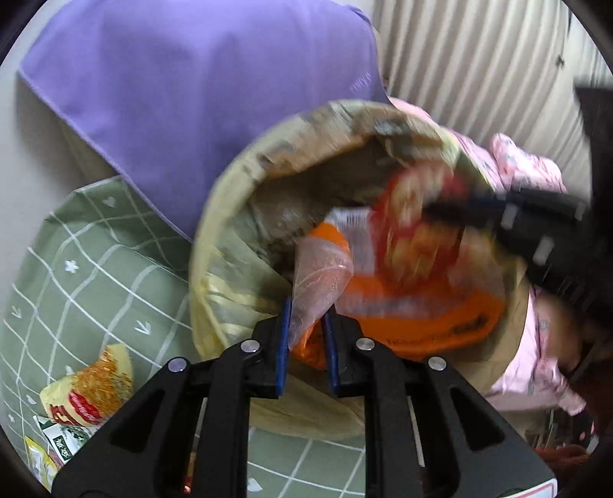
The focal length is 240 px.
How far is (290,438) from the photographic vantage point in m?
0.143

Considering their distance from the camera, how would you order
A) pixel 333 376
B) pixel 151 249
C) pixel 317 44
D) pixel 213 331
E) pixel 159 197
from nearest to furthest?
pixel 333 376, pixel 213 331, pixel 159 197, pixel 151 249, pixel 317 44

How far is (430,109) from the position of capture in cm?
141.9

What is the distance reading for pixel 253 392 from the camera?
2.57 inches

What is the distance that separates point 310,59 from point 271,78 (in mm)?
87

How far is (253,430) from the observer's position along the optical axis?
0.470 ft

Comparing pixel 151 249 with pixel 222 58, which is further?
pixel 151 249

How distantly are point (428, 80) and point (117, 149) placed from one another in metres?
1.914

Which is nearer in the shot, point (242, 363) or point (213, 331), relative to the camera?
point (242, 363)

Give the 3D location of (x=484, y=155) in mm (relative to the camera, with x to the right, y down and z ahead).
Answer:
(1091, -543, 1031)

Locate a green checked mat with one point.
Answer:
(77, 276)

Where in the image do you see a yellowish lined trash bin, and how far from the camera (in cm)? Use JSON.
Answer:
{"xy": [230, 261], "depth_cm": 12.5}

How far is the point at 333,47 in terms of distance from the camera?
11.98 inches

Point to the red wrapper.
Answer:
(414,226)

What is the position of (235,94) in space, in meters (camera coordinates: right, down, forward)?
(-0.061, -0.135, 0.173)

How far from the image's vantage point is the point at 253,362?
7.3 cm

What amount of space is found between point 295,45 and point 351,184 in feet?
0.624

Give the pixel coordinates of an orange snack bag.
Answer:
[414, 310]

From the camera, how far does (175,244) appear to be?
207 millimetres

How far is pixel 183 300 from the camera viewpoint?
0.575 feet

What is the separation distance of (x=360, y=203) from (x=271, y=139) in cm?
10.5
